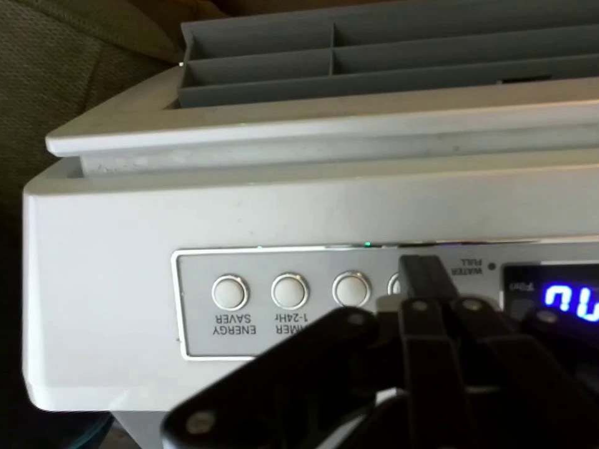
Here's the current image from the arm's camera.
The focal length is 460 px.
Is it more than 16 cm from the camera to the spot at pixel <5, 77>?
Yes.
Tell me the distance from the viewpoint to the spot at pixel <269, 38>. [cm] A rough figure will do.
Approx. 25 cm.
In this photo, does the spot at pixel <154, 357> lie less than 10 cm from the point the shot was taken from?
No.
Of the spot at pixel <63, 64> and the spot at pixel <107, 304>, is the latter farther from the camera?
No.
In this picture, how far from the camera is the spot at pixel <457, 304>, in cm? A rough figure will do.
Approx. 13 cm.
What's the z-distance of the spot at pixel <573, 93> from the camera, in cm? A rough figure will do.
Approx. 17 cm.
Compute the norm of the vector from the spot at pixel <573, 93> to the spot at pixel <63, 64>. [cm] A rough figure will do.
Approx. 32 cm.
